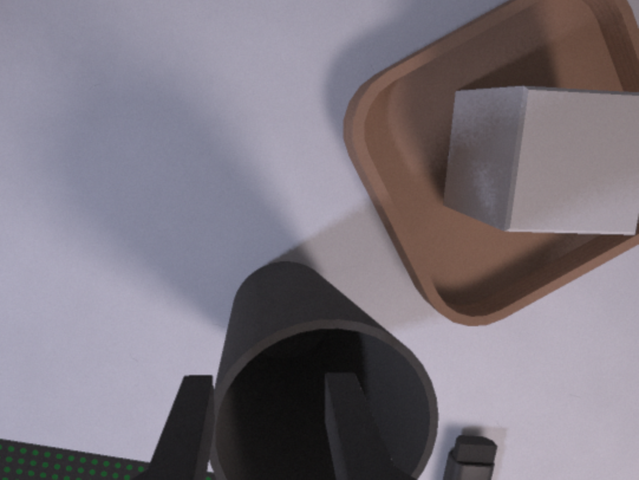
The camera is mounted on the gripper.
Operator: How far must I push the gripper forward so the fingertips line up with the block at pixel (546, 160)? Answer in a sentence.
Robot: The forward offset of the block at pixel (546, 160) from the gripper's fingertips along the tool axis is 0.070 m.
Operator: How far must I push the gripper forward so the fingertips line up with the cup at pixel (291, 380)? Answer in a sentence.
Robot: The forward offset of the cup at pixel (291, 380) from the gripper's fingertips along the tool axis is 0.097 m.
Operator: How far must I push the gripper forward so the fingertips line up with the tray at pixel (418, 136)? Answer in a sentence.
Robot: The forward offset of the tray at pixel (418, 136) from the gripper's fingertips along the tool axis is 0.125 m.
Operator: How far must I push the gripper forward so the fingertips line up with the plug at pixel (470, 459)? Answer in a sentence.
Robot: The forward offset of the plug at pixel (470, 459) from the gripper's fingertips along the tool axis is 0.118 m.
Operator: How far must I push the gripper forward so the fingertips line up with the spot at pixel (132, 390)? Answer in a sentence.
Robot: The forward offset of the spot at pixel (132, 390) from the gripper's fingertips along the tool axis is 0.111 m.
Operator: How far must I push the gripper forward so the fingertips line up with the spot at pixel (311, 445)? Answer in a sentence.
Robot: The forward offset of the spot at pixel (311, 445) from the gripper's fingertips along the tool axis is 0.056 m.
